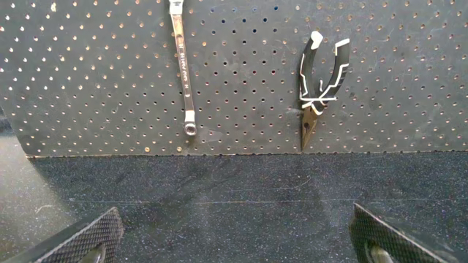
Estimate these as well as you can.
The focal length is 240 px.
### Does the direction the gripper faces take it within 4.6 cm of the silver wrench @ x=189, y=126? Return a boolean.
False

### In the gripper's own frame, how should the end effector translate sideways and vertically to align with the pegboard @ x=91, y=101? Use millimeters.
Move the gripper 218 mm left and 40 mm down.

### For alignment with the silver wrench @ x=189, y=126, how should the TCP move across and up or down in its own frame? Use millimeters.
Move 74 mm left and 72 mm down.

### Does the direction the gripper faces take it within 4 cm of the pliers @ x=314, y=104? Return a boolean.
False

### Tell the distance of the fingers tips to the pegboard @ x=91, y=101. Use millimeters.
Roughly 330 mm.

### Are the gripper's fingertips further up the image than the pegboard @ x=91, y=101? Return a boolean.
False.

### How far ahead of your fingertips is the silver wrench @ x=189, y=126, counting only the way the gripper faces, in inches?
Close to 9.3 in.

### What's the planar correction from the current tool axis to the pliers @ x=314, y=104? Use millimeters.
Aligning the claw with the pliers @ x=314, y=104 in the gripper's frame takes 97 mm right and 32 mm down.

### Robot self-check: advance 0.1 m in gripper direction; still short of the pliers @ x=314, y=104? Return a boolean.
True

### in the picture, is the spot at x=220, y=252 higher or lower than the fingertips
In the picture, the spot at x=220, y=252 appears lower than the fingertips.

